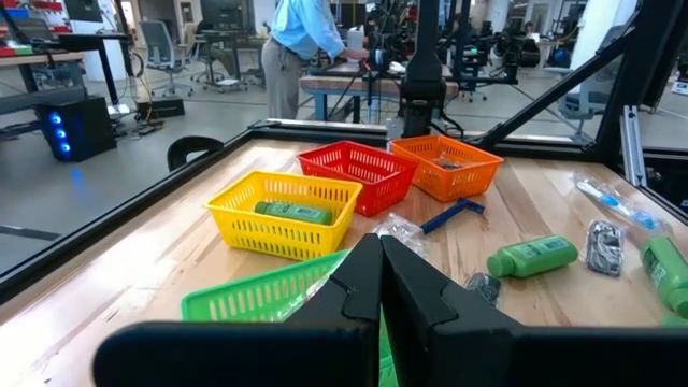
1. What is the maximum extent of the green bottle located at (521, 259)? Tell me briefly.
Measured along its longest side, the green bottle located at (521, 259) is about 98 millimetres.
2. Planning a pinch grasp on the green bottle located at (521, 259): how wide is it? Tell me briefly.
Width-wise, the green bottle located at (521, 259) comes in at 33 millimetres.
3. distance from camera to the orange basket located at (464, 182)? Tell me briefly.
The orange basket located at (464, 182) sits 506 millimetres from the camera.
4. From this vantage point, how far off is the green bottle located at (521, 259)? Tell me briefly.
In camera coordinates, the green bottle located at (521, 259) has a depth of 352 millimetres.
